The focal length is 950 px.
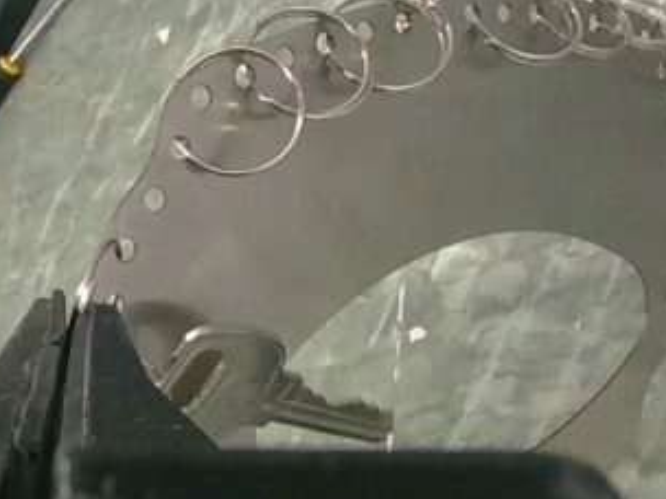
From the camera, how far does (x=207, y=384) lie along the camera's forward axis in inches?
6.21

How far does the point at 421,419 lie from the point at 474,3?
25.3cm

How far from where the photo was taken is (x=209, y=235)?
0.156 meters

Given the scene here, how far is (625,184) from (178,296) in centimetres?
11.6

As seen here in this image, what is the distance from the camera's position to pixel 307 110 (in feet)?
0.538

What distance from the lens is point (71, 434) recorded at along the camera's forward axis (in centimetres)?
8.8

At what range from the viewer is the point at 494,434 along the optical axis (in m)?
0.391

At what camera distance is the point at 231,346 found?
0.160m

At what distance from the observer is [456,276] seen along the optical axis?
41.4 cm

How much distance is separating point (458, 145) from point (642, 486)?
0.208 meters

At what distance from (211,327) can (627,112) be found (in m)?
0.109

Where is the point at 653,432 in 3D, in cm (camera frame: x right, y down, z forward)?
(10.5, 6.1, 35.6)

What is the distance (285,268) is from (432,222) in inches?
1.45

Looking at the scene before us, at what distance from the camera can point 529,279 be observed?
1.300ft

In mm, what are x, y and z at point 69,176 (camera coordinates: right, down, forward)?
(-170, -47, 596)

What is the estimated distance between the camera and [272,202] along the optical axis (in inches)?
6.41

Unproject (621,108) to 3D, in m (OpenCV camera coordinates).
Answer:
(0.059, -0.030, 0.217)

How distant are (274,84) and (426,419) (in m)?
0.272
